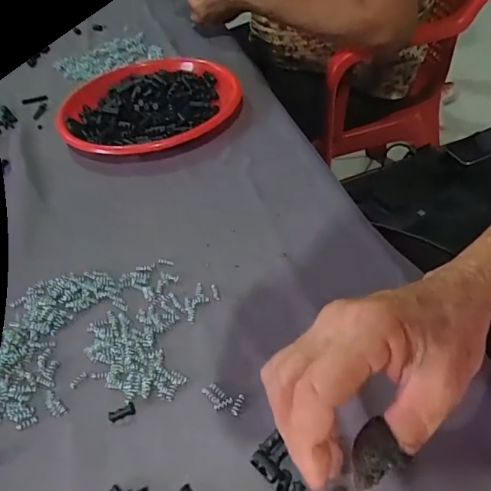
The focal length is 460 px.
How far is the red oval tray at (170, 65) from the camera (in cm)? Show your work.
Edge pixels: (56, 125), (242, 88)
Real span ≈ 23.8 cm
Span in the image = sqrt((242 - 56)^2 + (125 - 88)^2) = 190 px
Depth = focal length * real span / span in the image = 460 * 23.8 / 190 = 57.6 cm
